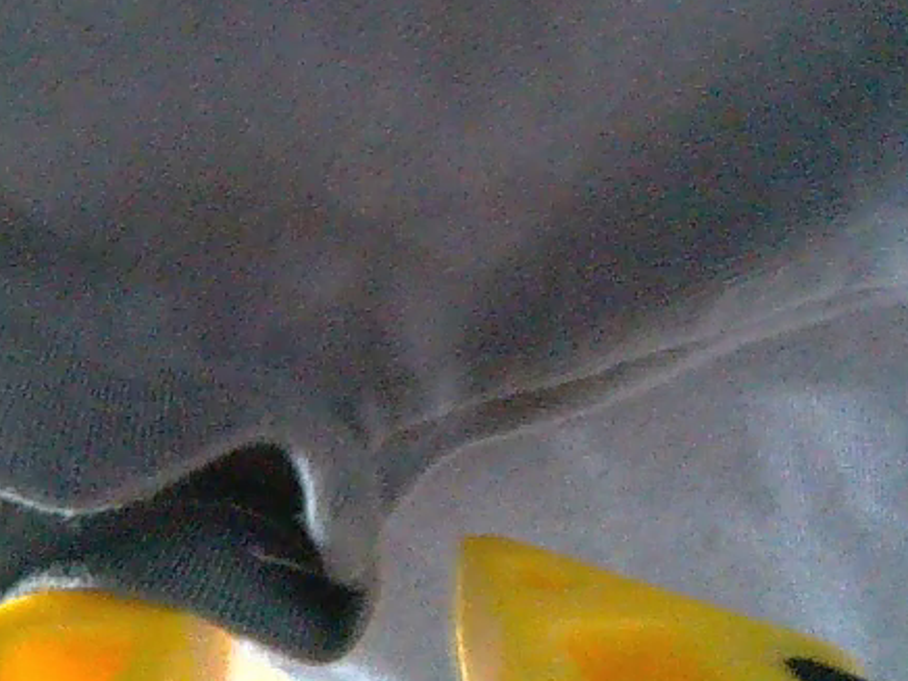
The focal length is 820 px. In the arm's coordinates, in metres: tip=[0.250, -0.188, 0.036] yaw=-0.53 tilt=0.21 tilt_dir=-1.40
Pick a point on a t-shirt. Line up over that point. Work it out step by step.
T-shirt: at (307, 80)
Going straight down, the gripper lands at: (319, 442)
Gap right in the image ≈ 0.000 m
Gap up in the image ≈ 0.051 m
Image right, in the arm's axes = (cos(yaw), sin(yaw)) = (cos(-0.53), sin(-0.53)) = (0.863, -0.506)
Image up, in the arm's axes = (-sin(yaw), cos(yaw)) = (0.506, 0.863)
Move = gap right * image right + gap up * image up = 0.000 * (0.863, -0.506) + 0.051 * (0.506, 0.863) = (0.026, 0.044) m
New position = tip + move = (0.250, -0.188) + (0.026, 0.044) = (0.276, -0.144) m
Length of the move = sqrt(0.026^2 + 0.044^2) = 0.051 m
Lined up to begin with (within 0.02 m)? 0.051 >= 0.02, so no
